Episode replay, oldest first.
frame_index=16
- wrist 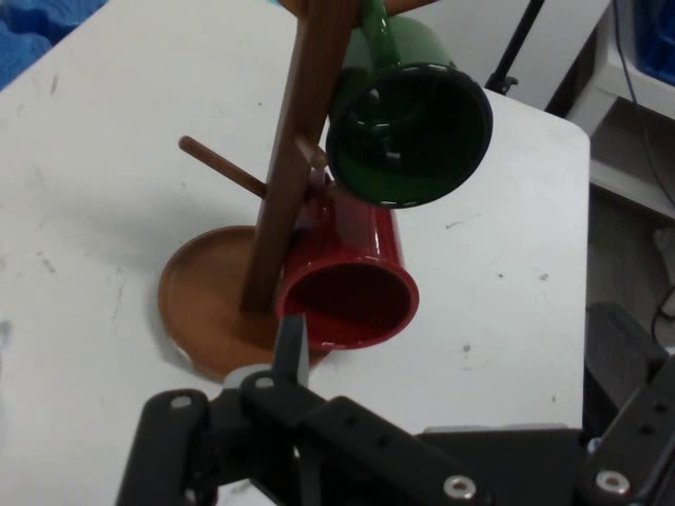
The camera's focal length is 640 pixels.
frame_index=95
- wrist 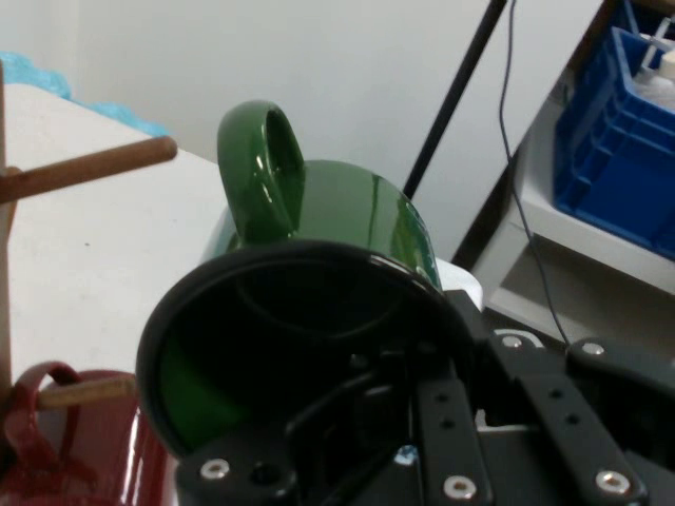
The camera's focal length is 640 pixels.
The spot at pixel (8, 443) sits 31.8 cm from the camera.
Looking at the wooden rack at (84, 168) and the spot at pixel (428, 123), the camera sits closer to the wooden rack at (84, 168).
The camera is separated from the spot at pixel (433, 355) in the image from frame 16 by 53.9 cm.
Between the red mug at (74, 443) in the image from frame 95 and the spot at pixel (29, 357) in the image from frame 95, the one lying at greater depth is the spot at pixel (29, 357) in the image from frame 95.
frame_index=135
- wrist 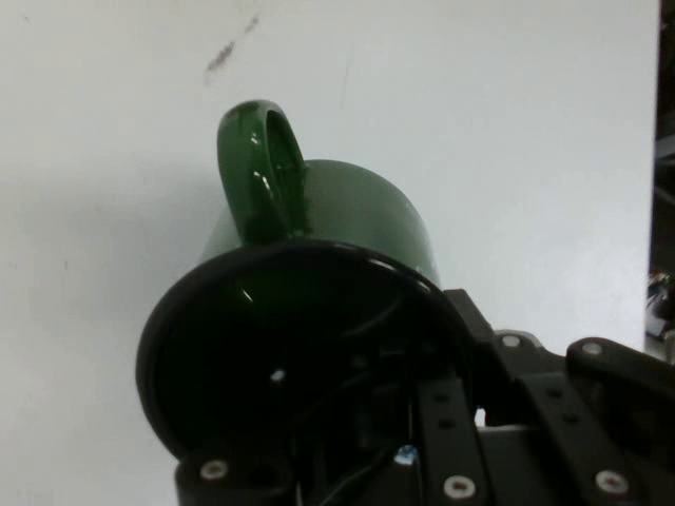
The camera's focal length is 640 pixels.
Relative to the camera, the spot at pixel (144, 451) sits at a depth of 36.7 cm.
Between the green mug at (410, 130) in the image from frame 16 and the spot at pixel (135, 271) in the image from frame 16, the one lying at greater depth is the spot at pixel (135, 271) in the image from frame 16.
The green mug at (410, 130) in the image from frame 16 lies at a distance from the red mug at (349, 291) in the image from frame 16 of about 15.0 cm.
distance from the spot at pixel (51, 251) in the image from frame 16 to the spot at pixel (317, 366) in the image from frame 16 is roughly 22.8 cm
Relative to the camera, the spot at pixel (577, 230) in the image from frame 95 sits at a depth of 108.1 cm.
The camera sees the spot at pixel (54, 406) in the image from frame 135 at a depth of 36.9 cm.
